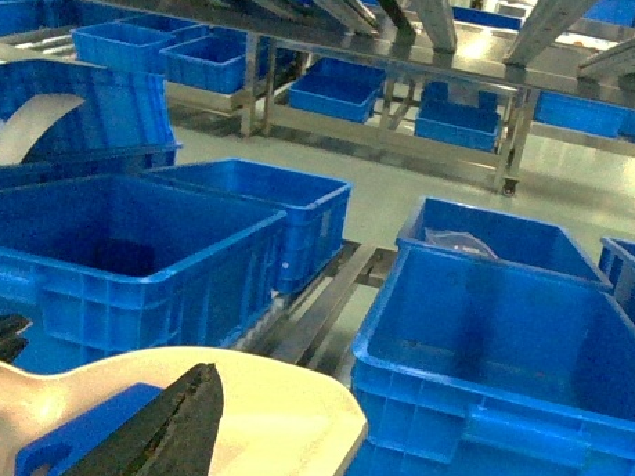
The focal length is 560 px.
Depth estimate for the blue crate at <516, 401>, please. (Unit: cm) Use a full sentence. In camera coordinates, the blue crate at <516, 401> has a depth of 46.1 centimeters.
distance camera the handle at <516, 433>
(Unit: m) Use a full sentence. The distance between the lens and the handle at <516, 433> is 0.457 meters.
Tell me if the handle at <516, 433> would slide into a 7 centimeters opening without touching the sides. yep
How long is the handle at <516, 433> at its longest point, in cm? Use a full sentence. Tip to tip, the handle at <516, 433> measures about 10.2 centimeters.
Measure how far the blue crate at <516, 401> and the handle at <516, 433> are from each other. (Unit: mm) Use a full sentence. Measured point to point, the blue crate at <516, 401> and the handle at <516, 433> are 26 millimeters apart.
